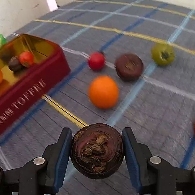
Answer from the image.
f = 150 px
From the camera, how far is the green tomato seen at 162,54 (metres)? 0.209 metres
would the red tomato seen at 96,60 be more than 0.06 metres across nope
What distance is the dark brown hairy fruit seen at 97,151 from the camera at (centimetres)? 9.3 centimetres
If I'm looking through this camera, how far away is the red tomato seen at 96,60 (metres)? 0.233 metres
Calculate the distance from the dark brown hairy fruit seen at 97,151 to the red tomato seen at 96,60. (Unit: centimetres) 16.4 centimetres
